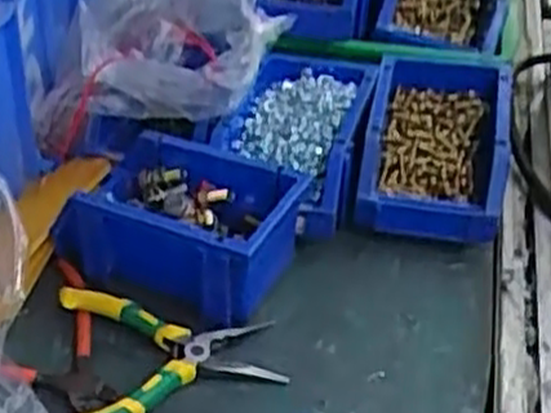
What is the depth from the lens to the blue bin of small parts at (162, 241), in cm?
65.0
